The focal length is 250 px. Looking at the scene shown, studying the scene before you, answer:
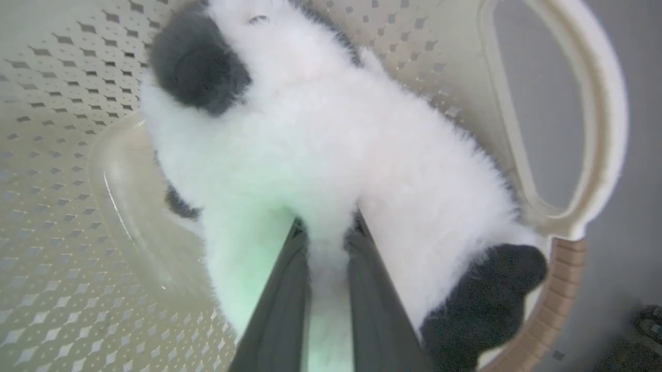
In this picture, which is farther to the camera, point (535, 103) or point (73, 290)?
point (535, 103)

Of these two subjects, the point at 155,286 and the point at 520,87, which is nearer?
the point at 155,286

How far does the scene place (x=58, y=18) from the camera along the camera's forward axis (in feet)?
0.441

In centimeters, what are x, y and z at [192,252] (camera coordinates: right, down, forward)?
(-12.3, 5.0, 22.3)

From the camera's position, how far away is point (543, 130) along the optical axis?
28.2cm

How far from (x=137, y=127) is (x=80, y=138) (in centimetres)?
4.0

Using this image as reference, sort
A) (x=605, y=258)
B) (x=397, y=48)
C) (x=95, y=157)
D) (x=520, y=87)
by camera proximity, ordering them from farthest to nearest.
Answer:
(x=605, y=258) > (x=520, y=87) > (x=95, y=157) > (x=397, y=48)

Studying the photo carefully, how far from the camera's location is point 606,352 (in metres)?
0.324

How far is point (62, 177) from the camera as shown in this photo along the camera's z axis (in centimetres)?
18.3

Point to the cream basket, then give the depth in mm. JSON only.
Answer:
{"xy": [599, 123], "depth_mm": 82}

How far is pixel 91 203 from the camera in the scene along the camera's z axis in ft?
0.645

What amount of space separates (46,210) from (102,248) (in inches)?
1.84

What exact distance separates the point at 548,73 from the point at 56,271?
486 millimetres

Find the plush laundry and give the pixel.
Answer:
(320, 134)

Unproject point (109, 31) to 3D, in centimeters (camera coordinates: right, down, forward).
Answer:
(-14.6, -10.8, 15.8)

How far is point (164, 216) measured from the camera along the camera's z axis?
0.214 meters

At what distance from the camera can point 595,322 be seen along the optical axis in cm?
32.1

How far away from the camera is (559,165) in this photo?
29.1cm

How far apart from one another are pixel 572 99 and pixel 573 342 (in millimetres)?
311
